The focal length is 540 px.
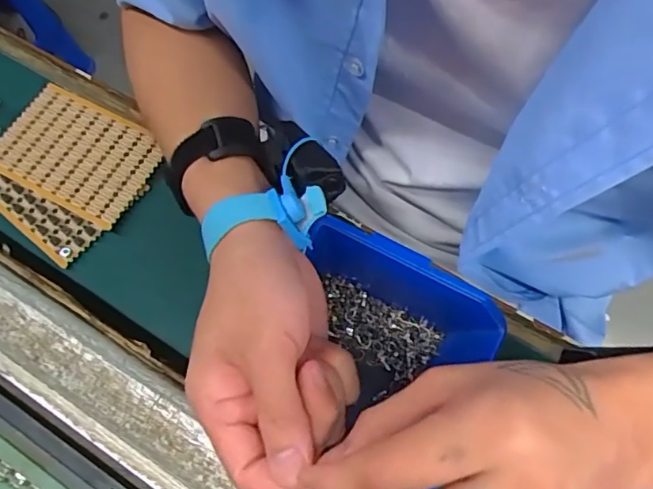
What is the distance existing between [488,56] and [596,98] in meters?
0.07

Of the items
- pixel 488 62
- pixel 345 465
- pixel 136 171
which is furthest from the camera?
pixel 136 171

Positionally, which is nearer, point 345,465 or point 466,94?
point 345,465

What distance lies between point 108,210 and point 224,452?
0.772 ft

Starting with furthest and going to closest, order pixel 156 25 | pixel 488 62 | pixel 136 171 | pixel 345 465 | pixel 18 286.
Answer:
pixel 136 171, pixel 156 25, pixel 18 286, pixel 488 62, pixel 345 465

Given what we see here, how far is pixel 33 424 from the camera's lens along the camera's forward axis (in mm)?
296

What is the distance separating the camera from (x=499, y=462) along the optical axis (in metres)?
0.17

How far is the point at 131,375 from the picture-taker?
295 mm

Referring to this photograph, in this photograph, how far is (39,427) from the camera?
11.62 inches

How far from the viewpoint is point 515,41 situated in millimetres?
251

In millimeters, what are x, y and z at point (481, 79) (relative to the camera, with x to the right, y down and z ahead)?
(82, -88, 296)

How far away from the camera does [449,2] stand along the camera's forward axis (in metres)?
0.25

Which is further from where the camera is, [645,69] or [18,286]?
[18,286]

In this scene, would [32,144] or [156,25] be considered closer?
[156,25]

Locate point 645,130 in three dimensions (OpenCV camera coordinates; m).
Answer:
(0.119, -0.043, 0.211)

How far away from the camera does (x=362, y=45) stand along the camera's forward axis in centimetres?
30.5

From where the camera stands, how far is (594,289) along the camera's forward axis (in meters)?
0.42

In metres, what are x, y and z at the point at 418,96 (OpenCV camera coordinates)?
(0.059, -0.095, 0.355)

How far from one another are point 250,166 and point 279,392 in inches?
5.49

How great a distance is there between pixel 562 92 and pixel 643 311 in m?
0.44

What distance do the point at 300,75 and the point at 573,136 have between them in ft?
0.61

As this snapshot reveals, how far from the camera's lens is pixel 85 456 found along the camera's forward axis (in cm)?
28.4

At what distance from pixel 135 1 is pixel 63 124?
133 millimetres
